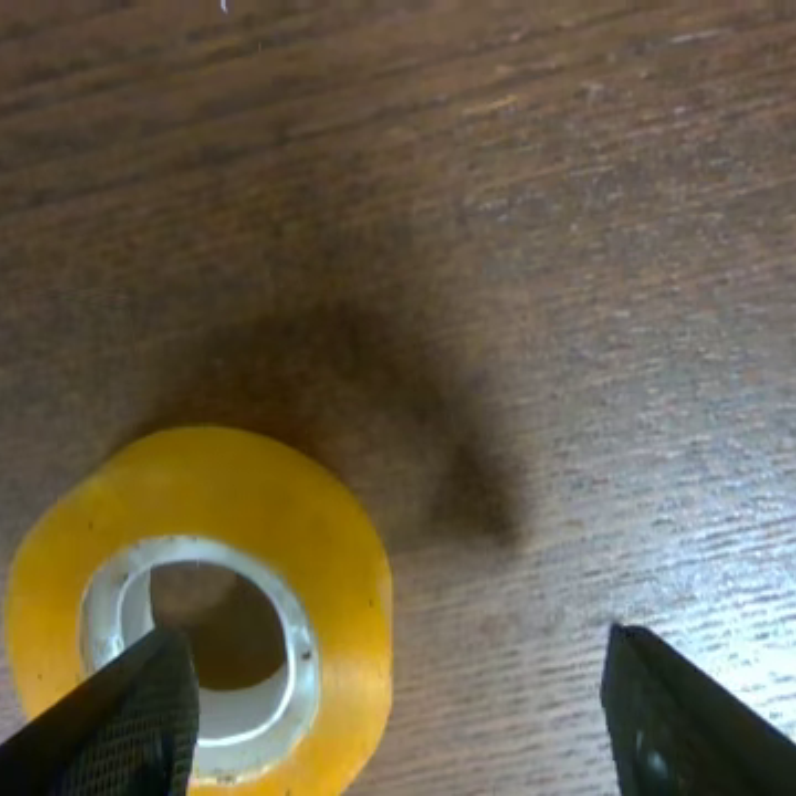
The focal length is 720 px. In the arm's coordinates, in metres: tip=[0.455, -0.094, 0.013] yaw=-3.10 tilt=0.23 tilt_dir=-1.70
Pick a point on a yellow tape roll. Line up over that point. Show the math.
Yellow tape roll: pixel (217, 487)
Where the gripper would land: (402, 632)
Error right in the image ≈ -0.024 m
Error up in the image ≈ 0.023 m
Image right, in the arm's axes = (cos(yaw), sin(yaw)) = (cos(-3.10), sin(-3.10)) = (-0.999, -0.042)
Image up, in the arm's axes = (-sin(yaw), cos(yaw)) = (0.042, -0.999)
Move = error right · image right + error up · image up = -0.024 · (-0.999, -0.042) + 0.023 · (0.042, -0.999) = (0.025, -0.022) m
New position = tip + move = (0.455, -0.094) + (0.025, -0.022) = (0.480, -0.116) m
Distance to move = √(0.025² + (-0.022)²) = 0.033 m
Lined up to begin with (within 0.02 m)? 0.033 ≥ 0.02, so no
